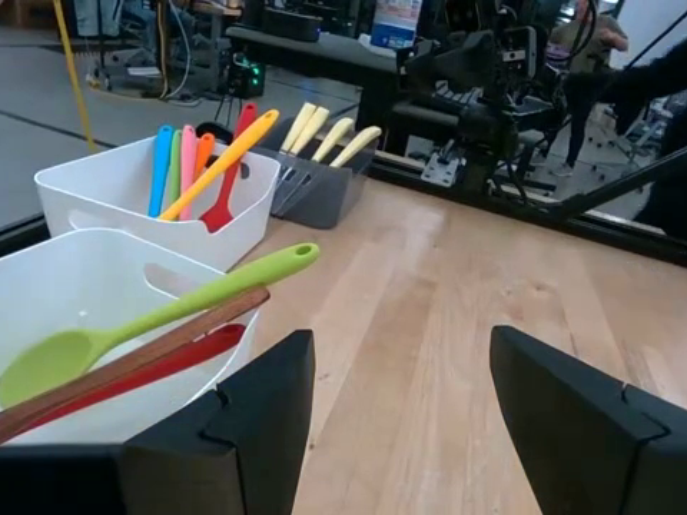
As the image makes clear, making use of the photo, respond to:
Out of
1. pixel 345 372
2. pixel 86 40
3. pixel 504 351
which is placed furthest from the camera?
pixel 86 40

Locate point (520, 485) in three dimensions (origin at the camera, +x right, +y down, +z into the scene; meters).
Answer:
(0.111, 0.144, 0.285)

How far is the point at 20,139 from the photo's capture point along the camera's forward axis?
2.875m

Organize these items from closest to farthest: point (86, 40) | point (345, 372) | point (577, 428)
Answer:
1. point (577, 428)
2. point (345, 372)
3. point (86, 40)

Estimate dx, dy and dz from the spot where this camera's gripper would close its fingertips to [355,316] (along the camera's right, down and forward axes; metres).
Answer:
(-0.002, 0.033, 0.309)

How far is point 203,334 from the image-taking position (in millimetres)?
263

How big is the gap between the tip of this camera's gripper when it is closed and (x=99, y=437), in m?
0.234

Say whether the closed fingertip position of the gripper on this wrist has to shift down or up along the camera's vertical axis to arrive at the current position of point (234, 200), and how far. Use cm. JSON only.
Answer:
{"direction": "up", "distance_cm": 8.1}

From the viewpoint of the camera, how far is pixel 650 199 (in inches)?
30.62

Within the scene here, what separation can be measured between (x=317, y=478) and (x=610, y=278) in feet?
1.644

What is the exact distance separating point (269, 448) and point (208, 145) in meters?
0.473

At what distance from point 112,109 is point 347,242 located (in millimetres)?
3810

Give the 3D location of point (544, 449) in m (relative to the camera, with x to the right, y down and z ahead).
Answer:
(0.036, 0.034, 0.080)

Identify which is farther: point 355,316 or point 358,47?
point 358,47

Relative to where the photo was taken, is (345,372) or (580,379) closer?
(580,379)

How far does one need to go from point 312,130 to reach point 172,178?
0.262 m

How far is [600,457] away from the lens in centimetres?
6.4

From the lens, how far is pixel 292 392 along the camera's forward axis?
8.4 centimetres

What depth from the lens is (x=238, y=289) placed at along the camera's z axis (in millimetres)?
266

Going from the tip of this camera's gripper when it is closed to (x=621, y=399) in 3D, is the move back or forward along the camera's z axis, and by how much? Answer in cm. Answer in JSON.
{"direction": "back", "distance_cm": 4.2}

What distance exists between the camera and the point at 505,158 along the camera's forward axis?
0.706 metres

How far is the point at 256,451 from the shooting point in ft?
0.218

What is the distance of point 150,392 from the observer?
0.300 m

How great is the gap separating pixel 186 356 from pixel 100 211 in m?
0.152

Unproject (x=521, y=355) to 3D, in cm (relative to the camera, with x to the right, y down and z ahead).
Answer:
(3.4, 1.9, 8.8)

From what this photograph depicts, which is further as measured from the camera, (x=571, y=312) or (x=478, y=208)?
(x=478, y=208)

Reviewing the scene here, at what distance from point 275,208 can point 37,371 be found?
1.090 ft
